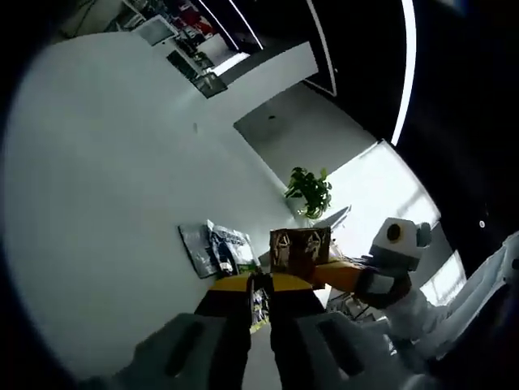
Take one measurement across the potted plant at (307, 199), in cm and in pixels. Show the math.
Physical size: about 31.7 cm
Edges: (307, 217), (308, 172)
Apparent size = sqrt((308 - 307)^2 + (217 - 172)^2) = 45 px
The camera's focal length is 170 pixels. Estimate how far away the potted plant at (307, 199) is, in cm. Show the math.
Depth = focal length * physical size / apparent size = 170 * 31.7 / 45 = 119.8 cm
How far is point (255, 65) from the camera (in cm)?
224.1
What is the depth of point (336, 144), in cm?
273.7
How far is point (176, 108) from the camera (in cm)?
36.7
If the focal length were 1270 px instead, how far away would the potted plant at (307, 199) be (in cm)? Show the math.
Depth = focal length * physical size / apparent size = 1270 * 31.7 / 45 = 894.6 cm
